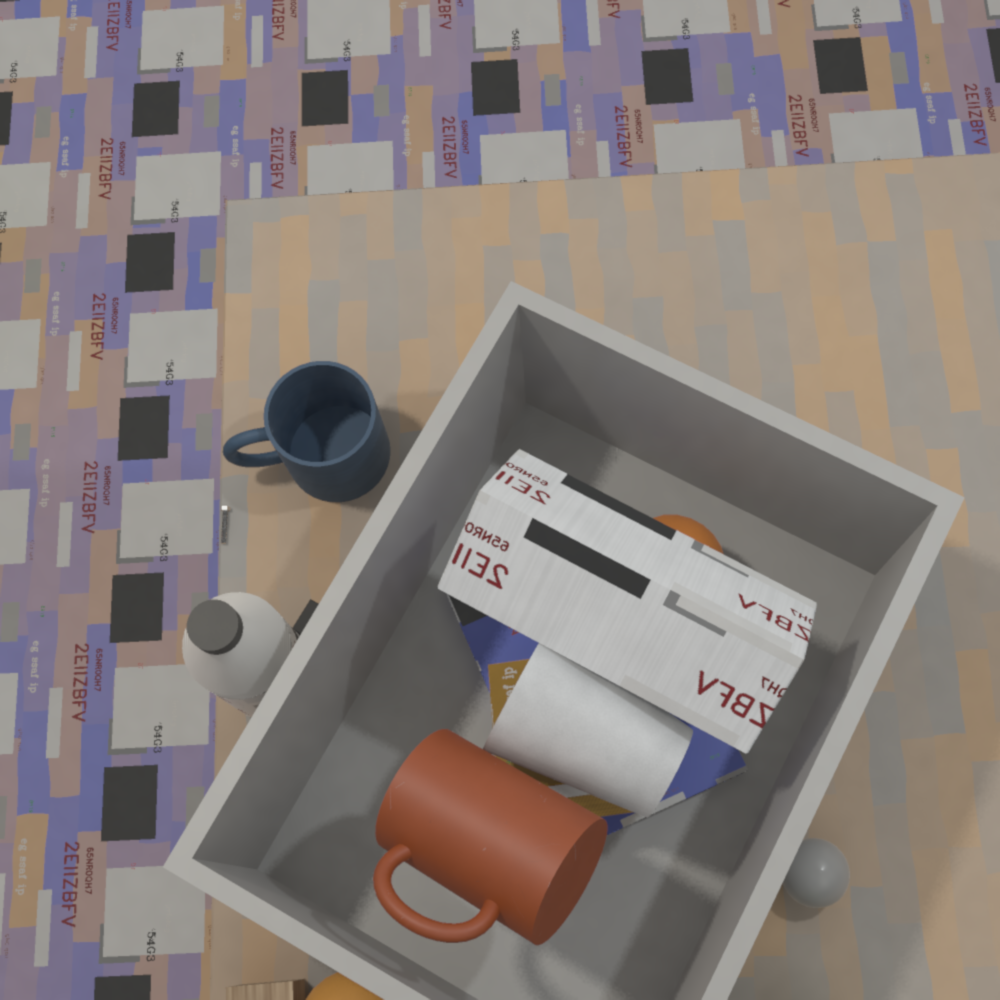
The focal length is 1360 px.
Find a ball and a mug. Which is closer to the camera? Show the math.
Ball: pixel (817, 874), depth ≈ 85.2 cm
Mug: pixel (320, 430), depth ≈ 99.8 cm
Compare the depths: 85.2 < 99.8
Closer to the camera: ball
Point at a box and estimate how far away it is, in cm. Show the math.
Pixel: (630, 599)
Endpoints: (470, 512), (789, 682)
Size in the image = √((789 − 470)² + (682 − 512)²) = 361 px
Physical size ≈ 19.6 cm
Distance from the camera = focal length × physical size ÷ size in the image = 1360 × 19.6 ÷ 361 = 73.8 cm
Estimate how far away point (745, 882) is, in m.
0.786
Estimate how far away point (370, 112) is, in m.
2.138
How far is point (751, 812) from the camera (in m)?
0.904
